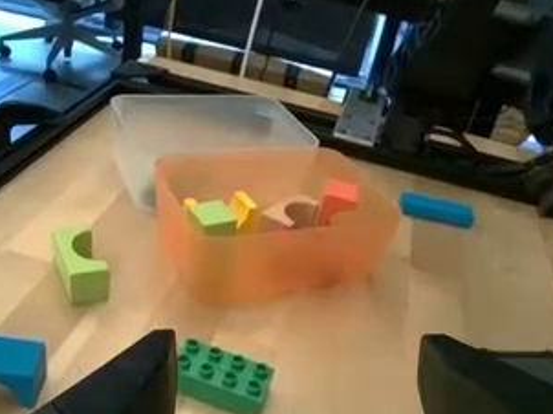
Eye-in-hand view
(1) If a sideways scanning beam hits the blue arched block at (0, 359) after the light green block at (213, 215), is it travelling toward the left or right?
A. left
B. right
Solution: A
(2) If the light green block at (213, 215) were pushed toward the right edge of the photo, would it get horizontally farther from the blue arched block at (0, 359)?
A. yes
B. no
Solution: A
